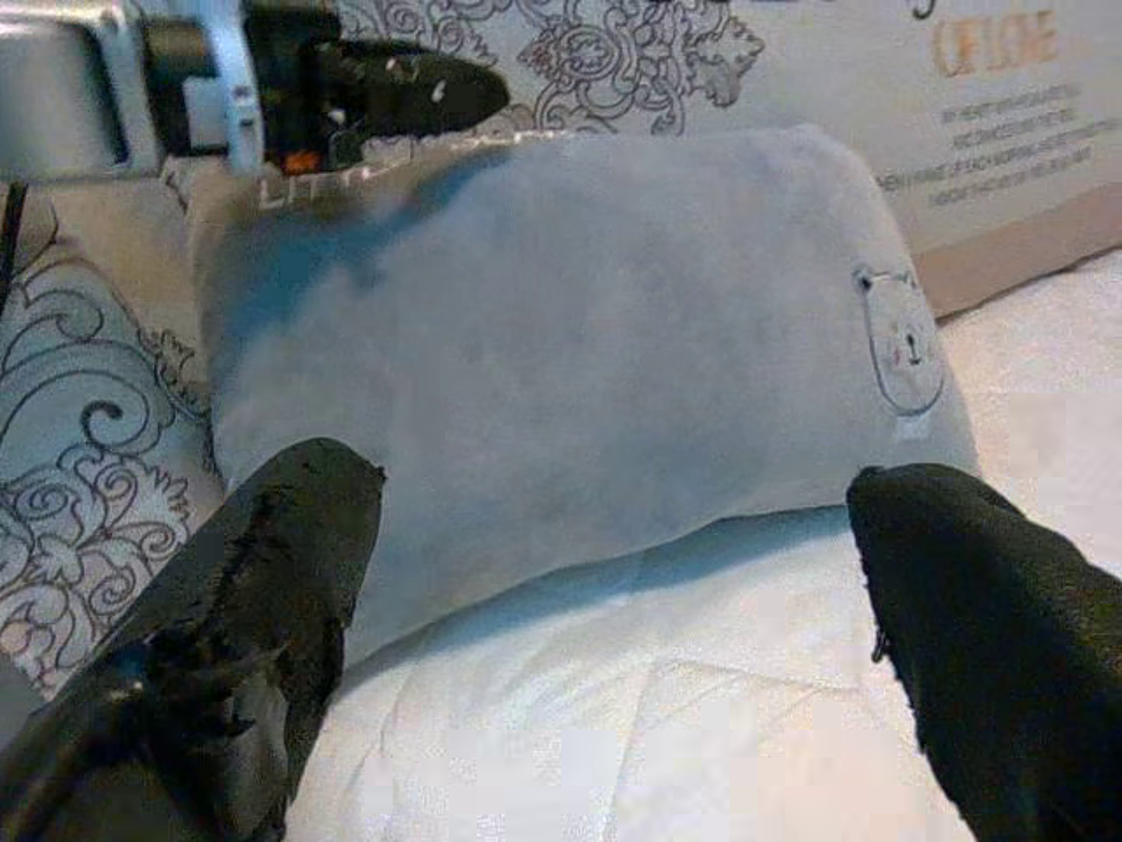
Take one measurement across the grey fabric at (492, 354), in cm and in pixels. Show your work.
True size ≈ 36.2 cm
Opposite edges: (216, 442), (894, 227)
Size in pixels = √((894 − 216)² + (442 − 227)²) = 711 px
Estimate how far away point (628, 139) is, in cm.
34.4
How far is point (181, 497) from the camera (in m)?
0.310
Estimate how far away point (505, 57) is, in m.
0.394
